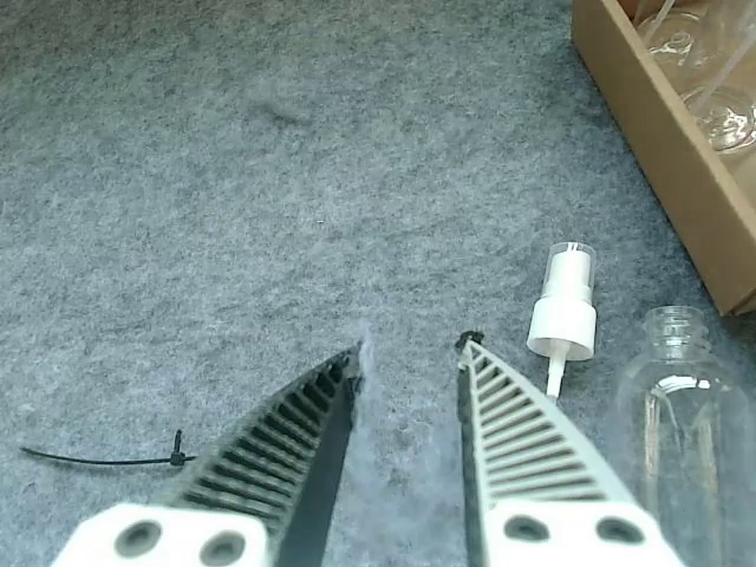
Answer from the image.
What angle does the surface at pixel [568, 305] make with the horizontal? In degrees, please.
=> about 20 degrees
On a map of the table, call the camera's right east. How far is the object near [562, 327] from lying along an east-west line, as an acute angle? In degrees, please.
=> about 77 degrees
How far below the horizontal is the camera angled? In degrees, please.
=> about 64 degrees
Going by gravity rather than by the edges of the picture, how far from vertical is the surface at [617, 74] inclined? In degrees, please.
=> about 2 degrees
